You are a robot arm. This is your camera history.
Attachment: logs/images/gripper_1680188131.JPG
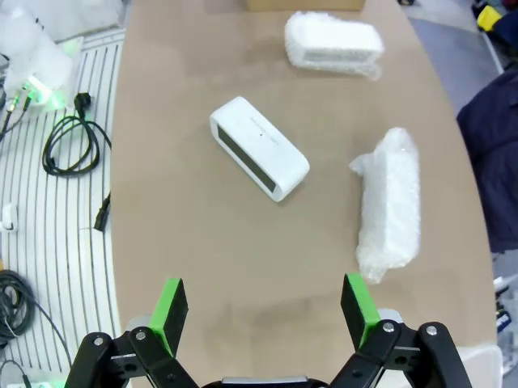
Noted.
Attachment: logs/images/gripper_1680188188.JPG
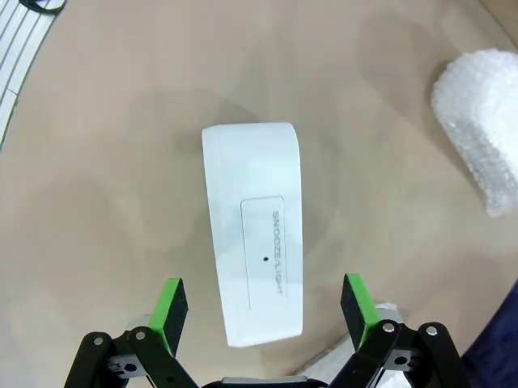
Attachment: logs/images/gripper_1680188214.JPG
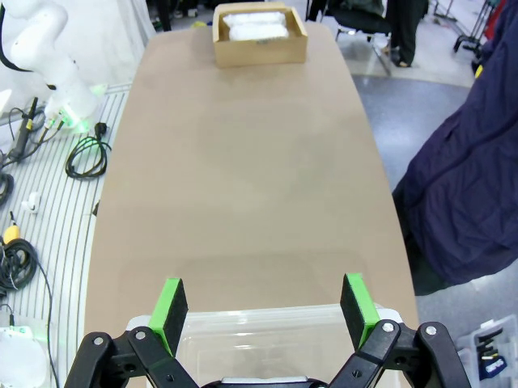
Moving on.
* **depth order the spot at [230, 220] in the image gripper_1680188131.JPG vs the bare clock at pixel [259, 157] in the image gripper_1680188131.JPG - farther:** the spot at [230, 220] in the image gripper_1680188131.JPG
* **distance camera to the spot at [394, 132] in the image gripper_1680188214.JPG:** 1.800 metres
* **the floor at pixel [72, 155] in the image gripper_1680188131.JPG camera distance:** 0.543 metres
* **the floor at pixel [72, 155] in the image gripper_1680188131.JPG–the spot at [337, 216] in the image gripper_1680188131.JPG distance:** 0.542 metres
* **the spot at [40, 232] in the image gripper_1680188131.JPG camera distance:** 0.500 metres
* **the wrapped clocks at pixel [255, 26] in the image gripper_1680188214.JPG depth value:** 0.750 metres
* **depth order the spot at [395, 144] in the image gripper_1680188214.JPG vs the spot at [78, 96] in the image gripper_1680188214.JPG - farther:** the spot at [395, 144] in the image gripper_1680188214.JPG
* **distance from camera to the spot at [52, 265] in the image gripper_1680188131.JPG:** 0.486 metres
